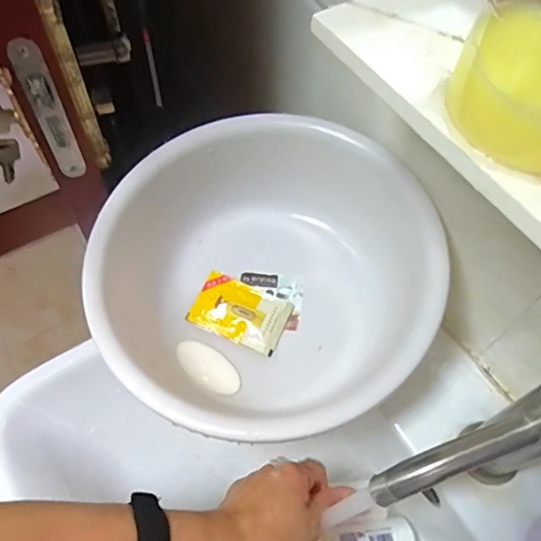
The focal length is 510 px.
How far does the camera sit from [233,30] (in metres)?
1.319

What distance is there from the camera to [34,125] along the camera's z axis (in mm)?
419

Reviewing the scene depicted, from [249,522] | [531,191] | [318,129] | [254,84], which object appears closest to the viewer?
[531,191]

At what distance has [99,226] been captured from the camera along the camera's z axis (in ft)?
1.511

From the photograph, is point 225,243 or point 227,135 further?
point 225,243

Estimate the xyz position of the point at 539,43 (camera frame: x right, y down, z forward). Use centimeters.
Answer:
(11.3, -9.5, 21.2)

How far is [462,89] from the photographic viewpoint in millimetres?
240

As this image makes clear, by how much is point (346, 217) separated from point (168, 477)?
342 mm

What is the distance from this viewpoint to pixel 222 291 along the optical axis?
0.539m

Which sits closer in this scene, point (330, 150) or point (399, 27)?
point (399, 27)

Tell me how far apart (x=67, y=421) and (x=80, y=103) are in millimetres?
310

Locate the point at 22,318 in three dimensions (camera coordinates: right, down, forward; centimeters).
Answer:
(-69.0, 13.4, 141.0)

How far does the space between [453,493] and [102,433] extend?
1.152 ft

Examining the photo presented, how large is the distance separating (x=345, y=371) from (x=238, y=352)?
0.364 ft

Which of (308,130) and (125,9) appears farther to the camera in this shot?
(125,9)

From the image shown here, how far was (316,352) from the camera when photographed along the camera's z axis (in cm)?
51.8

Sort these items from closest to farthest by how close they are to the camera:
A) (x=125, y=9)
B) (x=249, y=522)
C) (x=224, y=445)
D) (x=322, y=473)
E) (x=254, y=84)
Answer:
(x=249, y=522), (x=322, y=473), (x=224, y=445), (x=125, y=9), (x=254, y=84)

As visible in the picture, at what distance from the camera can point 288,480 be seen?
1.362 feet

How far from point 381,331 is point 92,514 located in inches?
12.01

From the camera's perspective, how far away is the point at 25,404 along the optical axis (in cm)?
49.5

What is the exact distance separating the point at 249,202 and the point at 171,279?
0.397 ft

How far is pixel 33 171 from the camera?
1.581 meters

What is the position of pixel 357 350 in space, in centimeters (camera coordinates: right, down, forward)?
(8.7, 8.0, 50.7)
